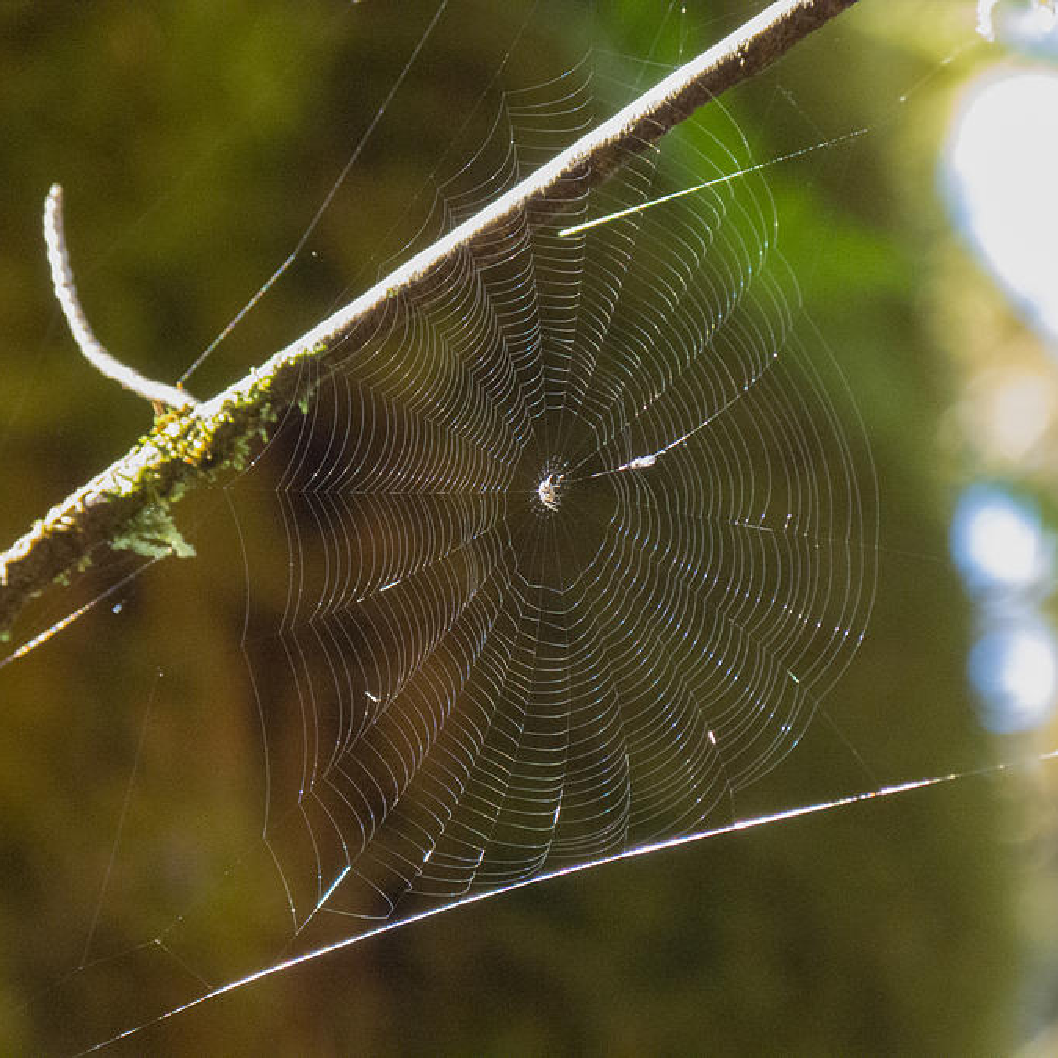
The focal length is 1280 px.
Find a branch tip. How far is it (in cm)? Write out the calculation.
Position in the image: (82, 320)
Endpoints: (44, 196), (177, 409)
Size in pixels = √((177 − 44)² + (409 − 196)²) = 251 px
Actual size ≈ 5.2 cm
Depth = focal length × actual size ÷ size in pixels = 1280 × 5.2 ÷ 251 = 26.5 cm
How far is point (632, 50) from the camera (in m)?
0.38
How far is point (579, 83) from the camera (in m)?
0.38
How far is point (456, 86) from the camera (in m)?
0.38
